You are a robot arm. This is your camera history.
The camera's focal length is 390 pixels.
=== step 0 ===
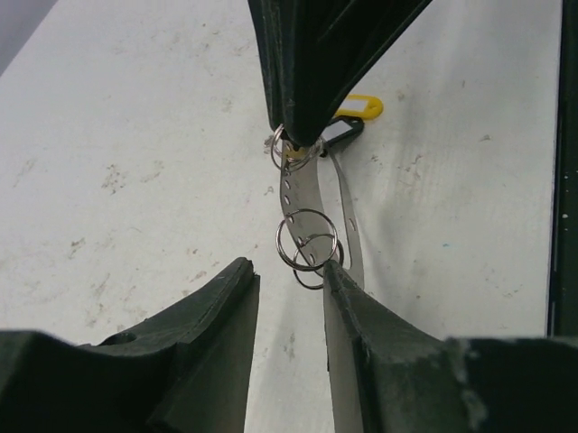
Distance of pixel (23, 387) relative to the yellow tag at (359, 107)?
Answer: 284mm
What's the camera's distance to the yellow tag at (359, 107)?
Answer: 290mm
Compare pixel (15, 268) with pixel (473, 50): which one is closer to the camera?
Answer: pixel (473, 50)
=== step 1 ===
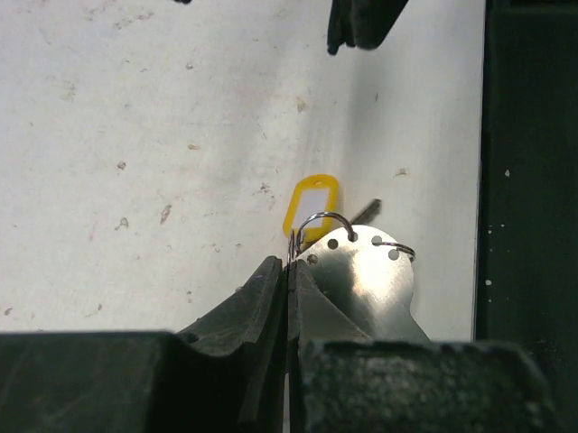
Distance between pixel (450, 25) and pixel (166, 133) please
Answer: 181mm
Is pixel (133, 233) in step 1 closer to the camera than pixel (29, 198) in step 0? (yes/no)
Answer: yes
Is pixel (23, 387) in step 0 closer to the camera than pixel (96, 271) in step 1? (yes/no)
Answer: yes
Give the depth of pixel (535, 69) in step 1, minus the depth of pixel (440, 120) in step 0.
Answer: -51mm
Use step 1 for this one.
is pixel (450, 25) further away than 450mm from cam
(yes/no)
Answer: no
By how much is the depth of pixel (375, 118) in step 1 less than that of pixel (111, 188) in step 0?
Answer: 147mm
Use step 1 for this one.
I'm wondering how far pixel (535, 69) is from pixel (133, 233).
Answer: 236mm
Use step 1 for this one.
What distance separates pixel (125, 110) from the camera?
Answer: 244mm
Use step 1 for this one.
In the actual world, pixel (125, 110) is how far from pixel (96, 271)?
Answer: 103mm
